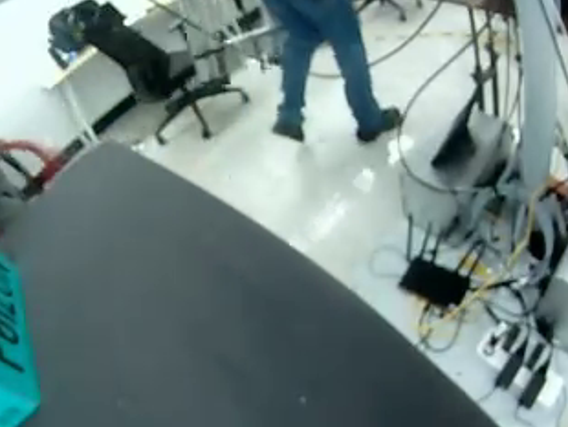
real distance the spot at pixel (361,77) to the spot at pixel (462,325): 1081 mm
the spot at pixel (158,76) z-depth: 2031 mm
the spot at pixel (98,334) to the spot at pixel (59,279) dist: 196 mm
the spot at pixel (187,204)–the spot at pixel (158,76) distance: 1696 mm
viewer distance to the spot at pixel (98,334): 481 mm
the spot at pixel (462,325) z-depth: 971 mm
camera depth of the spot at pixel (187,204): 614 mm
